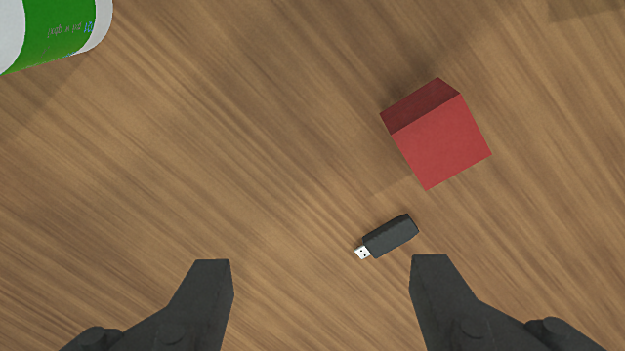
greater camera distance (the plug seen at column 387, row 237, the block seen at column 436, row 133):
the plug
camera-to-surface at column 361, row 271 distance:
23 centimetres
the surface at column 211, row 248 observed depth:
22 centimetres
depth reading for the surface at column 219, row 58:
18 centimetres
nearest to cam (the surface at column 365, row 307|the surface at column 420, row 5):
the surface at column 420, row 5
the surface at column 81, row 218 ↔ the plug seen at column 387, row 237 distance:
16 centimetres
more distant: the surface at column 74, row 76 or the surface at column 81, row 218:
the surface at column 81, row 218
